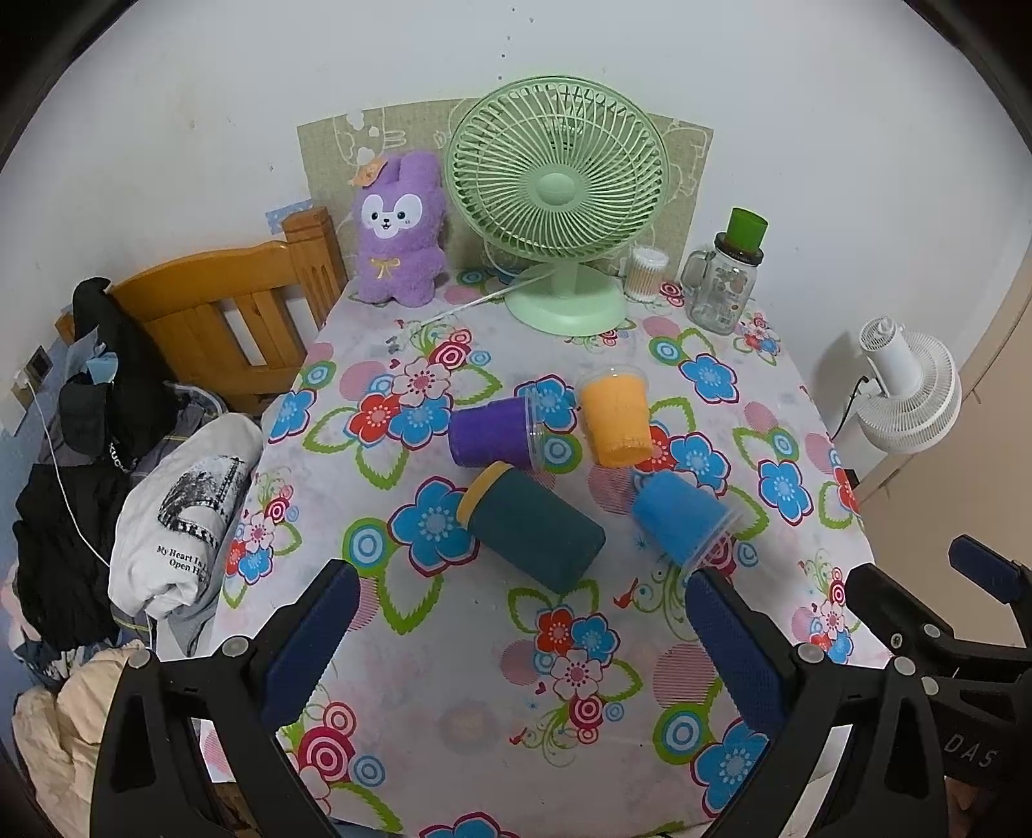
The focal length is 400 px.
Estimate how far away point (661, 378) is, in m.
0.464
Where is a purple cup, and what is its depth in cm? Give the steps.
Position in the image: (494, 432)
Endpoints: (448, 433), (531, 433)
Apparent size = 531 − 448 = 83 px
True size ≈ 7.5 cm
Depth = focal length × true size ÷ apparent size = 400 × 7.5 ÷ 83 = 36.1 cm
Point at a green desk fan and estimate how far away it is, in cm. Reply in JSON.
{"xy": [558, 200], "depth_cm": 31.6}
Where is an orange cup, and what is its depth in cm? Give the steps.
Position in the image: (616, 413)
Endpoints: (609, 372), (622, 468)
Apparent size = √((622 − 609)² + (468 − 372)²) = 97 px
True size ≈ 9.2 cm
Depth = focal length × true size ÷ apparent size = 400 × 9.2 ÷ 97 = 37.9 cm
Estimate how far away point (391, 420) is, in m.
0.418
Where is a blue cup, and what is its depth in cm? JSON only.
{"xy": [684, 519], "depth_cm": 29.2}
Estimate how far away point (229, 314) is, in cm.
61.6
